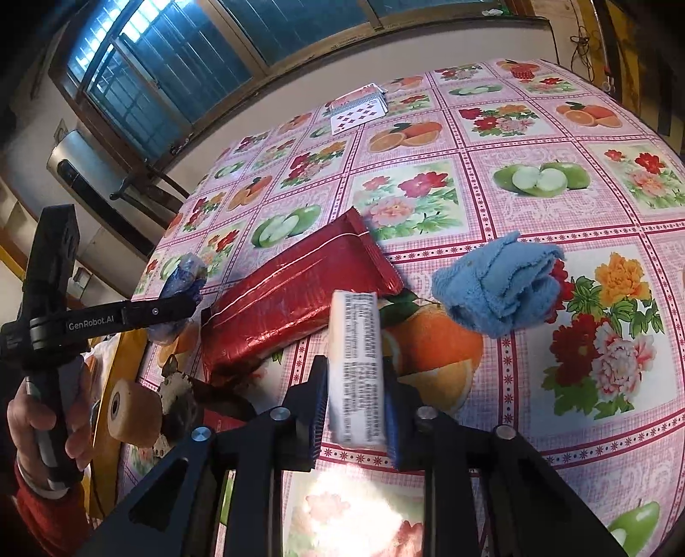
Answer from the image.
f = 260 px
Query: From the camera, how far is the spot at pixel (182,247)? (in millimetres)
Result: about 381 millimetres
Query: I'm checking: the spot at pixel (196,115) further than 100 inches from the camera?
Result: no
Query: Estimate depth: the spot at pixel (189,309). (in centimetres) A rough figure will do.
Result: about 18 centimetres
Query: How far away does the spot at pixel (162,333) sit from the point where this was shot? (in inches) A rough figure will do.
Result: about 7 inches
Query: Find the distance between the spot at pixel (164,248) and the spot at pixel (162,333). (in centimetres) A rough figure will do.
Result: about 34 centimetres
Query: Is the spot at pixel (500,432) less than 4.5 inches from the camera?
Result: yes
